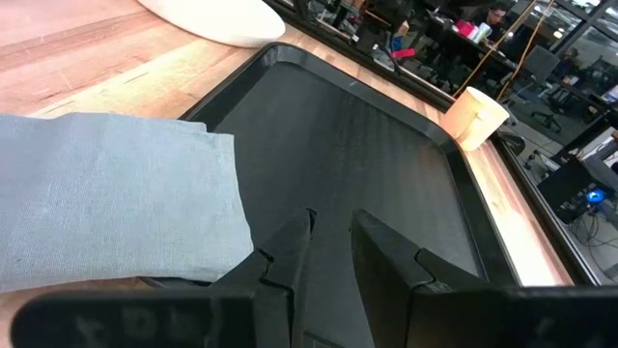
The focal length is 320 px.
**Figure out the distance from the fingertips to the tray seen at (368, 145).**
Close to 31.6 centimetres.

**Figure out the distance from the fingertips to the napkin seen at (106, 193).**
Close to 15.0 centimetres.

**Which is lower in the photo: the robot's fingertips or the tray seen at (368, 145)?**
The robot's fingertips are lower in the photo.

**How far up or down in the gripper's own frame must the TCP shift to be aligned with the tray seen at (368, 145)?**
You'd move 5.3 centimetres down.

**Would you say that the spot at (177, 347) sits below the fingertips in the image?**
Yes.

